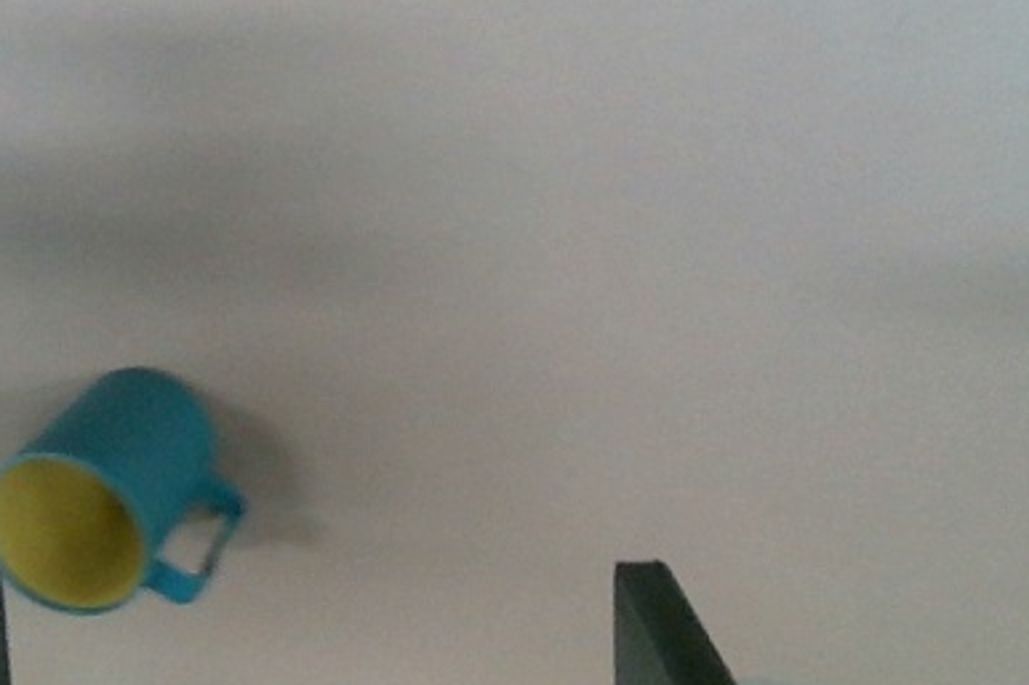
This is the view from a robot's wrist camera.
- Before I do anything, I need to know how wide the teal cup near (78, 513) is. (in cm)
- Approximately 11.1 centimetres.
